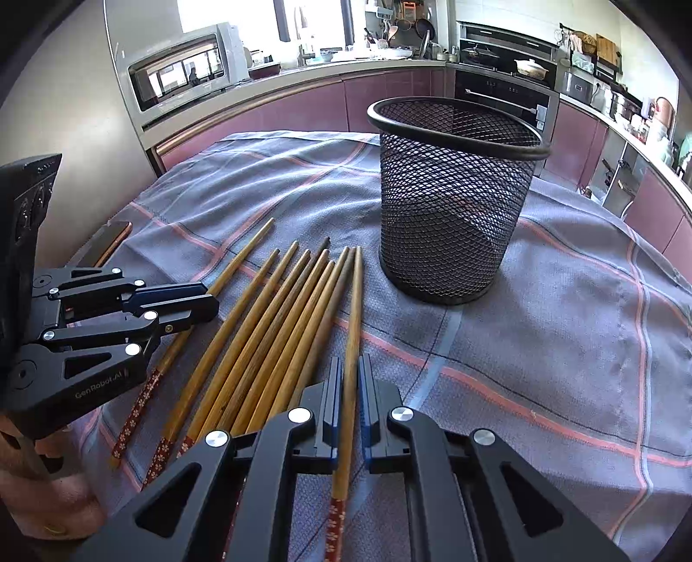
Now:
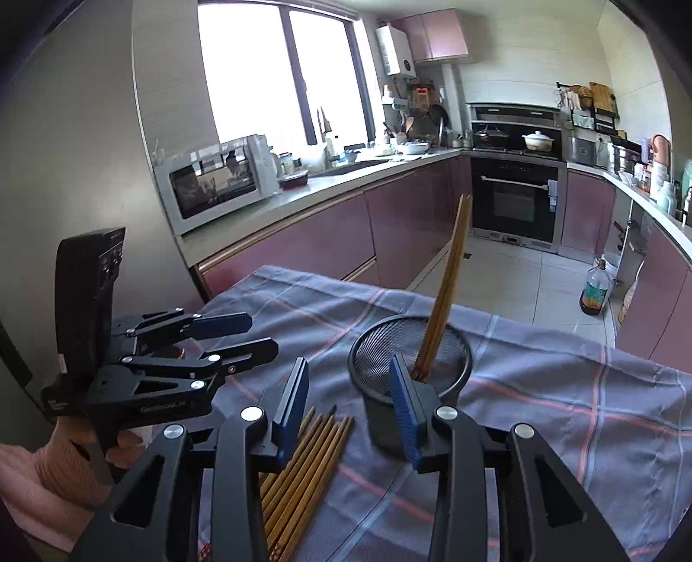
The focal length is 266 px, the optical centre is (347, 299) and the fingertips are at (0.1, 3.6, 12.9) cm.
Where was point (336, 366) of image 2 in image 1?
[325, 197]
